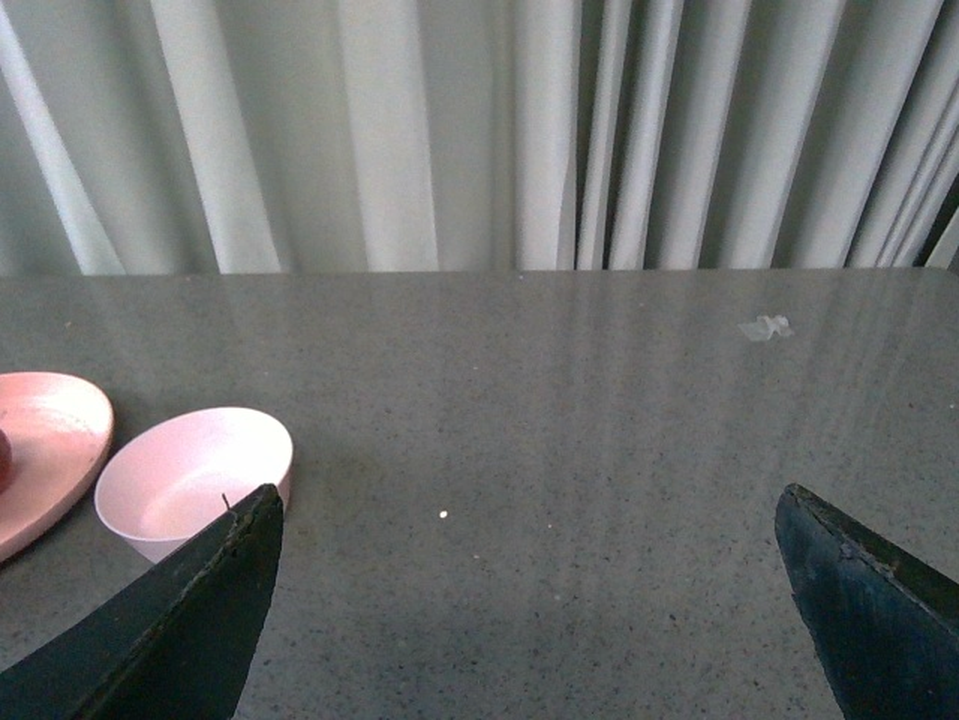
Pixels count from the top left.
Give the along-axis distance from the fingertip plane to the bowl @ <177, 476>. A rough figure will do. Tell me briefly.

Approx. 250 mm.

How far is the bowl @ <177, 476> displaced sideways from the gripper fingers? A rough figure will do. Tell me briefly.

It comes to 224 mm to the left.

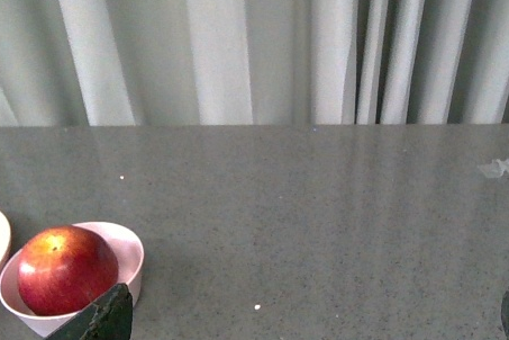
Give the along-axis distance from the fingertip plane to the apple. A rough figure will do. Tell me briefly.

Approx. 200 mm.

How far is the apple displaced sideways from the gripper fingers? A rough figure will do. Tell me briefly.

It comes to 177 mm to the left.

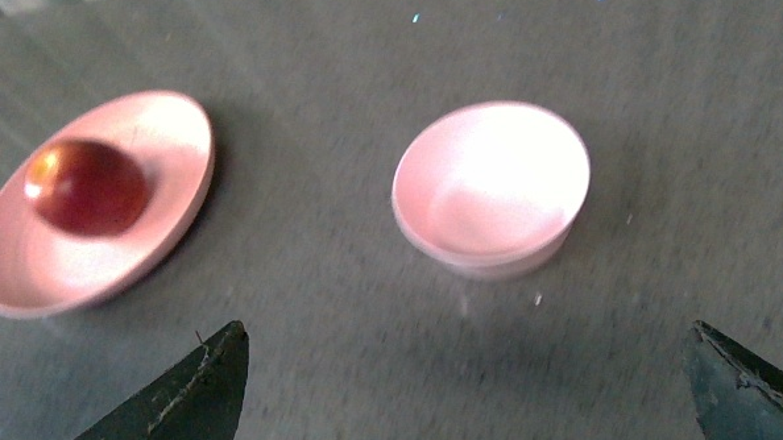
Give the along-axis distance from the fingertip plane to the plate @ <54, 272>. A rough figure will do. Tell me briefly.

Approx. 268 mm.

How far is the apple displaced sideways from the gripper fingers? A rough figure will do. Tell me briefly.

It comes to 263 mm to the left.

